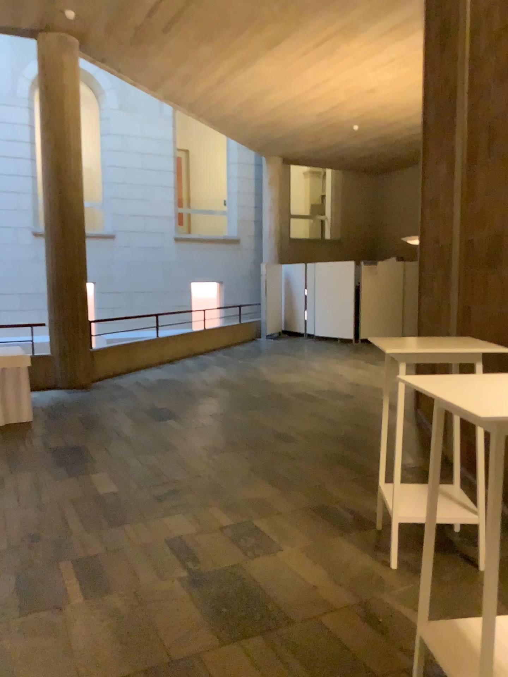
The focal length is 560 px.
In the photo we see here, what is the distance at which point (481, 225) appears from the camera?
4.18 m

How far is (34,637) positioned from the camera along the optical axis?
7.81 ft

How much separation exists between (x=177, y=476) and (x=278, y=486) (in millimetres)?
789

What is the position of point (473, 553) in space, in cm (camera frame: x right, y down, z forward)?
(119, 119, 302)

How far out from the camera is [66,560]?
302 cm

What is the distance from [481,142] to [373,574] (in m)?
3.04

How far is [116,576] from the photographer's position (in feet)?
9.36

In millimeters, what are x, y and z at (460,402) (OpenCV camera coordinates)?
(587, 201, 1589)

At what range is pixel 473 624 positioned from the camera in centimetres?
191

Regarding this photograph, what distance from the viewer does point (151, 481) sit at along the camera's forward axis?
164 inches

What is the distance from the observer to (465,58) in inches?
152

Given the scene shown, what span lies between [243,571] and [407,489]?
3.10 ft

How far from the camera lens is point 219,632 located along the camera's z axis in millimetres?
2418

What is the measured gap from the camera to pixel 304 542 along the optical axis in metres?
3.19

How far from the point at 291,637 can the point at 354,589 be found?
0.48 m

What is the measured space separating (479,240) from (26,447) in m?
4.16

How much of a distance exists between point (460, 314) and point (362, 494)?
1633 mm

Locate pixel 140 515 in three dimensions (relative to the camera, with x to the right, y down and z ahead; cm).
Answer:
(-72, 117, 357)
